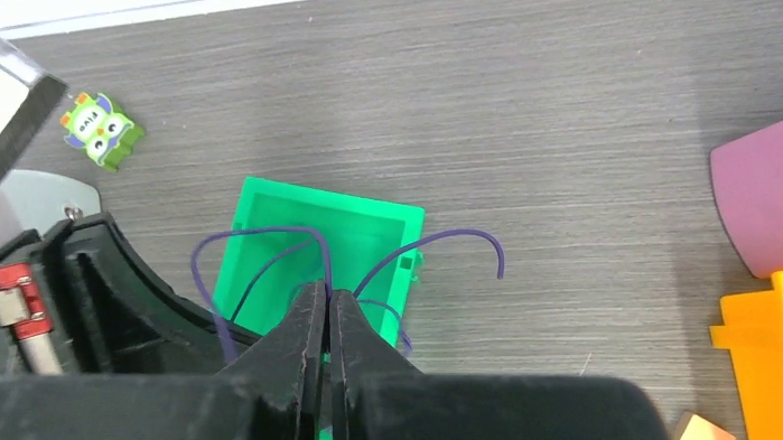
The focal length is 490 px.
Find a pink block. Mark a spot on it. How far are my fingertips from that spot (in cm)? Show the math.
Where the fingertips would meet: pixel (326, 296), depth ≈ 14.9 cm
Pink block: pixel (757, 164), depth ≈ 29.6 cm
Ahead = object depth − fingertip depth = 29.6 − 14.9 = 14.7 cm
Right of the fingertips ≈ 26.3 cm
Down from the fingertips ≈ -6.5 cm
Straight-line distance = √(ahead² + right² + down²) = √(14.7² + 26.3² + (-6.5)²) = 30.8 cm
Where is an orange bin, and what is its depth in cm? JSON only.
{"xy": [764, 329], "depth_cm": 26.6}
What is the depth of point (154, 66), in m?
0.450
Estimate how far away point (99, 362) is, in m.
0.140
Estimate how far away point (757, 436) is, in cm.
28.9
